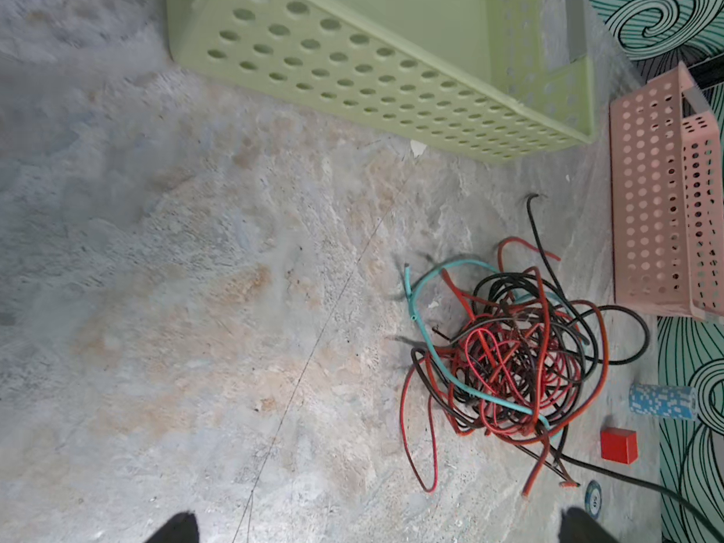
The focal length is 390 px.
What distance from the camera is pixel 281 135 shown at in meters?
0.228

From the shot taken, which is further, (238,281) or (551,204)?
(551,204)

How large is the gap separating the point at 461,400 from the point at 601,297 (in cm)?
30.5

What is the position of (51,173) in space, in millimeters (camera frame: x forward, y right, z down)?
(164, -123, -36)

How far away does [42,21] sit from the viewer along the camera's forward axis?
170 millimetres

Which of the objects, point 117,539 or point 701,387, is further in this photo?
point 701,387

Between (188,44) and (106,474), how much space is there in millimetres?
174

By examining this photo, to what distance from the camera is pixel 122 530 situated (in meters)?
0.161

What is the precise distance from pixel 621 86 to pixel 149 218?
2.186ft

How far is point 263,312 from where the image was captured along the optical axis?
8.29 inches

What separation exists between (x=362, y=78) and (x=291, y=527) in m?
0.223

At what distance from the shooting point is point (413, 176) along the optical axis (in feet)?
0.956

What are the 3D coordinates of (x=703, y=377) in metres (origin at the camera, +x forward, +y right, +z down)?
(0.600, 0.554, 0.161)

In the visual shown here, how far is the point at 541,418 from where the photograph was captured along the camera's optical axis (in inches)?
11.41

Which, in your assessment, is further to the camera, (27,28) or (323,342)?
(323,342)

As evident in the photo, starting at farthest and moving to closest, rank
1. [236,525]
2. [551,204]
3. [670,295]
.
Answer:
[670,295], [551,204], [236,525]

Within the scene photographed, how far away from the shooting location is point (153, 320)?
17.9 cm

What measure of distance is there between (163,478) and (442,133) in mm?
251

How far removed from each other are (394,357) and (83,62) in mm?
214

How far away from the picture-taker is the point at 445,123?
10.18 inches

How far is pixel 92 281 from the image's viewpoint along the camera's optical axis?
0.167 m

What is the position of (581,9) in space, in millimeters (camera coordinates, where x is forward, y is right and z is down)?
(301, 165, -183)

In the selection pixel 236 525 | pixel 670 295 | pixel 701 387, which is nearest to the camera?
pixel 236 525
